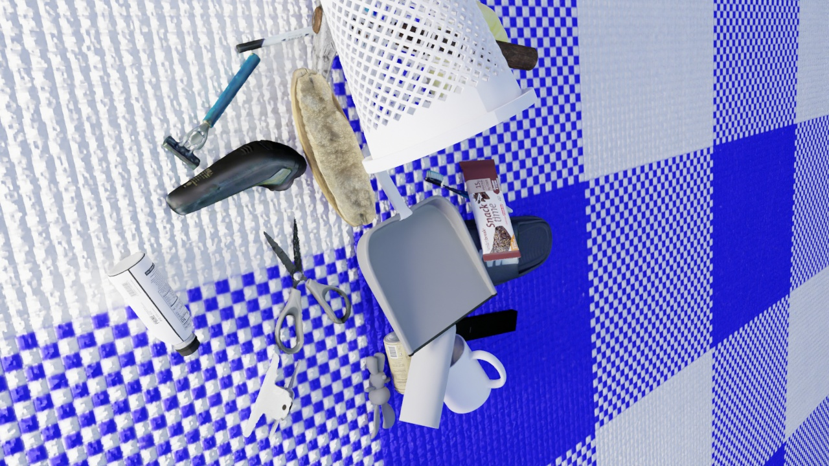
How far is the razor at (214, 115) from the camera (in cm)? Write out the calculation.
Edges: (259, 59), (168, 150)
True size parallel to the image plane ≈ 13.7 cm
Size in pixels = √((259 − 168)² + (150 − 59)²) = 129 px
Focal length ≈ 590 px
Distance = focal length × true size / size in pixels = 590 × 13.7 / 129 = 62.7 cm
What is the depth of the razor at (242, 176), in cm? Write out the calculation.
Edges: (166, 197), (306, 163)
True size parallel to the image plane ≈ 15.6 cm
Size in pixels = √((306 − 166)² + (197 − 163)²) = 144 px
Distance = focal length × true size / size in pixels = 590 × 15.6 / 144 = 63.9 cm
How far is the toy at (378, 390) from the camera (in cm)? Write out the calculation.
Edges: (376, 353), (384, 428)
True size parallel to the image plane ≈ 10.3 cm
Size in pixels = √((384 − 376)² + (428 − 353)²) = 75 px
Distance = focal length × true size / size in pixels = 590 × 10.3 / 75 = 81.0 cm
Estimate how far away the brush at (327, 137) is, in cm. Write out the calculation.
Edges: (301, 68), (360, 225)
True size parallel to the image plane ≈ 18.9 cm
Size in pixels = √((360 − 301)² + (225 − 68)²) = 168 px
Distance = focal length × true size / size in pixels = 590 × 18.9 / 168 = 66.4 cm
